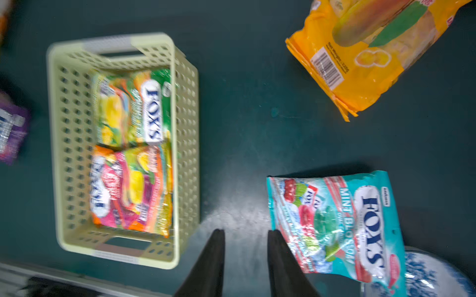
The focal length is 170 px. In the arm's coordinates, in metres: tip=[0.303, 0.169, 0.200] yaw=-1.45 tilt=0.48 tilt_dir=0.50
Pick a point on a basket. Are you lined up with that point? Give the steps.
Basket: at (75, 58)
Spot straight below the gripper: (265, 174)
Gap right in the image ≈ -0.298 m
Gap up in the image ≈ 0.175 m
Image right, in the arm's axes = (cos(yaw), sin(yaw)) = (cos(-1.45), sin(-1.45)) = (0.121, -0.993)
Image up, in the arm's axes = (-sin(yaw), cos(yaw)) = (0.993, 0.121)
Move = gap right × image right + gap up × image up = -0.298 × (0.121, -0.993) + 0.175 × (0.993, 0.121) = (0.138, 0.317) m
Goal = tip + move = (0.303, 0.169) + (0.138, 0.317) = (0.441, 0.486) m
Distance to move = √(0.138² + 0.317²) = 0.346 m
Lined up (within 0.02 m)? 0.346 ≥ 0.02, so no
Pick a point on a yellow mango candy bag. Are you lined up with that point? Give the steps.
Yellow mango candy bag: at (361, 40)
Spot straight below the gripper: (265, 174)
Gap right in the image ≈ 0.121 m
Gap up in the image ≈ 0.172 m
Image right, in the arm's axes = (cos(yaw), sin(yaw)) = (cos(-1.45), sin(-1.45)) = (0.121, -0.993)
Image up, in the arm's axes = (-sin(yaw), cos(yaw)) = (0.993, 0.121)
Move = gap right × image right + gap up × image up = 0.121 × (0.121, -0.993) + 0.172 × (0.993, 0.121) = (0.185, -0.099) m
Goal = tip + move = (0.303, 0.169) + (0.185, -0.099) = (0.488, 0.070) m
Distance to move = √(0.185² + (-0.099)²) = 0.210 m
Lined up (within 0.02 m)? 0.210 ≥ 0.02, so no
